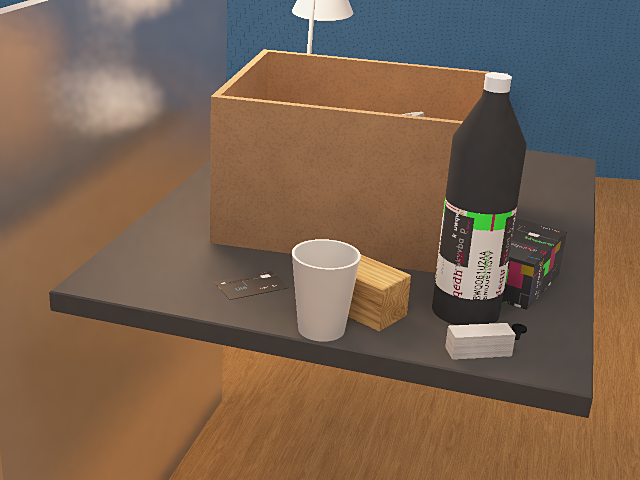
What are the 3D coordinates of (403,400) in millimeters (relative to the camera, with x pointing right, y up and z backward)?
(213, -409, -2316)

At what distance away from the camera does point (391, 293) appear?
111.4 cm

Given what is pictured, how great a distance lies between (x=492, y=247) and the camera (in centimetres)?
110.0

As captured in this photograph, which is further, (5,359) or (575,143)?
(575,143)

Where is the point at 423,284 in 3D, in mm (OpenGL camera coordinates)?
(142, -61, -1246)

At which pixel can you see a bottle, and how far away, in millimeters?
[480,209], 1078 millimeters

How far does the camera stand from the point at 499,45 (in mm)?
3709

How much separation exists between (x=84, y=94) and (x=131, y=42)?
165 mm

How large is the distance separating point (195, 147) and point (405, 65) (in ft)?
1.770

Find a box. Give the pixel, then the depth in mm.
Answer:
[532, 262], 1170 mm

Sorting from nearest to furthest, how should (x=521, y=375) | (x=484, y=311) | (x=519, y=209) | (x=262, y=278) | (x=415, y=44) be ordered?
(x=521, y=375) < (x=484, y=311) < (x=262, y=278) < (x=519, y=209) < (x=415, y=44)

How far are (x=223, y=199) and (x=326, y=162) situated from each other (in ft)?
0.533

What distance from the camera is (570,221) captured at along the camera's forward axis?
58.23 inches

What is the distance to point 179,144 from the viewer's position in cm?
174.4

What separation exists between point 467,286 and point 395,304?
91mm

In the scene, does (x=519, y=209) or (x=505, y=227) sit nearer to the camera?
(x=505, y=227)

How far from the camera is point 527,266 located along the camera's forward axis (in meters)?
1.173

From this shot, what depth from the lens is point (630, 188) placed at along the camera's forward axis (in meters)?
3.821

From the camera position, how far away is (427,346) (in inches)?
43.19
